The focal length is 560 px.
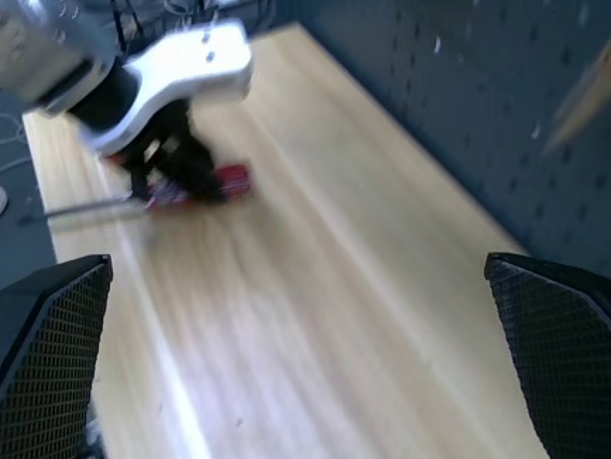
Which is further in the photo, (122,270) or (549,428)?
(122,270)

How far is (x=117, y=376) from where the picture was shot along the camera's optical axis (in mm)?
330

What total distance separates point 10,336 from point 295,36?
1.764ft

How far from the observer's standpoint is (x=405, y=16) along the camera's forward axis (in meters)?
0.405

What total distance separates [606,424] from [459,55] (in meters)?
0.326

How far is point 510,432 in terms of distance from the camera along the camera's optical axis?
31.3 cm

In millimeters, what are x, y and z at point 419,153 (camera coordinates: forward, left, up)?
(449, -89, 60)

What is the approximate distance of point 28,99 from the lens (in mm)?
298

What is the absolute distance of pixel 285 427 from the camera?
1.028 ft

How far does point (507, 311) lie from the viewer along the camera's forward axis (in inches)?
4.08

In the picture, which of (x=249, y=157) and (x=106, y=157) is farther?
(x=249, y=157)

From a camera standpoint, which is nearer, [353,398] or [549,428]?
[549,428]

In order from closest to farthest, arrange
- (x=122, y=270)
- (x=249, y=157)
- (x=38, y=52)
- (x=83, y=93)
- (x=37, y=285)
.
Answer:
(x=37, y=285), (x=38, y=52), (x=83, y=93), (x=122, y=270), (x=249, y=157)

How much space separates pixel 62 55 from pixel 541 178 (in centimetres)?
28.0

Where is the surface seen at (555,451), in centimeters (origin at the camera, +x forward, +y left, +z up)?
(8.8, -3.7, -3.3)

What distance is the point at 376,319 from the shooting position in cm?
35.6

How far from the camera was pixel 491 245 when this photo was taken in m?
0.391

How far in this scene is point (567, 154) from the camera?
31.8cm

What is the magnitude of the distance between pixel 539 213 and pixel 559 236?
1.8cm

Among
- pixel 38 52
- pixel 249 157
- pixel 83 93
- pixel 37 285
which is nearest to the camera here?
pixel 37 285

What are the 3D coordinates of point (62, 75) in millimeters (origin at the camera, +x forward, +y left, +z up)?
(293, 134, 85)

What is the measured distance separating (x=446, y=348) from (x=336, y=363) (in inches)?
2.61

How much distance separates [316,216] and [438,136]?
109mm
